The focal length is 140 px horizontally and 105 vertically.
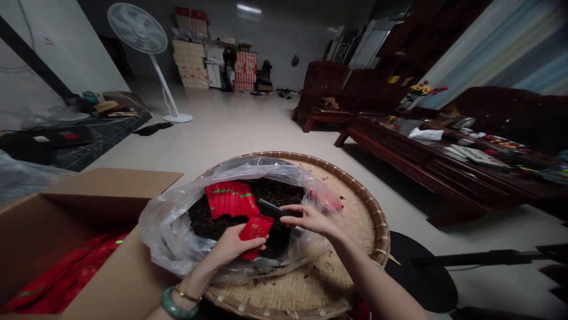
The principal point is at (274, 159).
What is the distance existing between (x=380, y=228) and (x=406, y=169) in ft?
3.640

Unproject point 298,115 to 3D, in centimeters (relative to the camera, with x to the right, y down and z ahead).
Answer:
(39.4, -96.8, 228.6)

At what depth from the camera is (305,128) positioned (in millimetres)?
2060

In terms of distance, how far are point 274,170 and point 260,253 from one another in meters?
0.288

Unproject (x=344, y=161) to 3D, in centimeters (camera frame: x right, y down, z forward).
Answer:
(88.6, 3.1, 173.5)

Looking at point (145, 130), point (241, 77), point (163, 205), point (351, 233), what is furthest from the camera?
point (241, 77)

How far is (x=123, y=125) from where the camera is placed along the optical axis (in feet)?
4.655

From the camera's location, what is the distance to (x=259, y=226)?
31.4cm

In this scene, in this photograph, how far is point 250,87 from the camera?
4.173m

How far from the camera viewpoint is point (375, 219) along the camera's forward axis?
474 mm

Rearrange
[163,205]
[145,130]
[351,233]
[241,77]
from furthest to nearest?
[241,77] → [145,130] → [351,233] → [163,205]

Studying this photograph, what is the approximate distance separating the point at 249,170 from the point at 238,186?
83mm

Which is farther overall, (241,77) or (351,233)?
(241,77)

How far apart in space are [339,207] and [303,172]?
0.594ft

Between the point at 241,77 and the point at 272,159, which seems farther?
the point at 241,77

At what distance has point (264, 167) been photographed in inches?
17.11

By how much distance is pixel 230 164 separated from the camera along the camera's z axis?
488mm

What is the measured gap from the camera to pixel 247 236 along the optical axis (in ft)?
0.998

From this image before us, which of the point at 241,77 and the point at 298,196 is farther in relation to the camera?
the point at 241,77

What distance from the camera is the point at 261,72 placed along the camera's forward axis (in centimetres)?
445.0

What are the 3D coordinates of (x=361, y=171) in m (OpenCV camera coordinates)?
(1.023, 0.176, 1.615)

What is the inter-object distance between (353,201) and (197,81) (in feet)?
15.654

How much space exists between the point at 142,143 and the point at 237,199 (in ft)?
4.997
